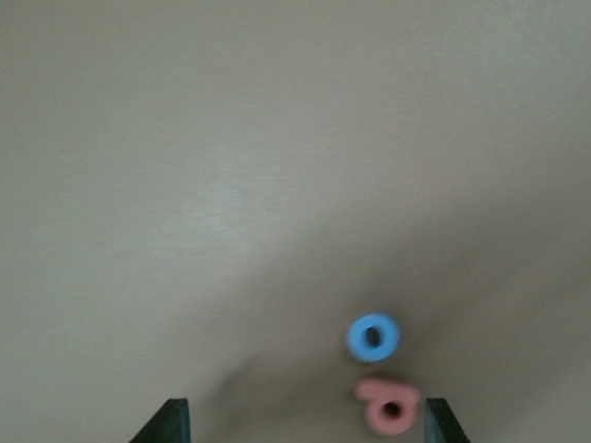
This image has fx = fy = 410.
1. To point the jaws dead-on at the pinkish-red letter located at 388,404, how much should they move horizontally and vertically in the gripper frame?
Right 3.9 centimetres / down 2.3 centimetres
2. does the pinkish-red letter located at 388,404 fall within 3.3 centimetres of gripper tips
No
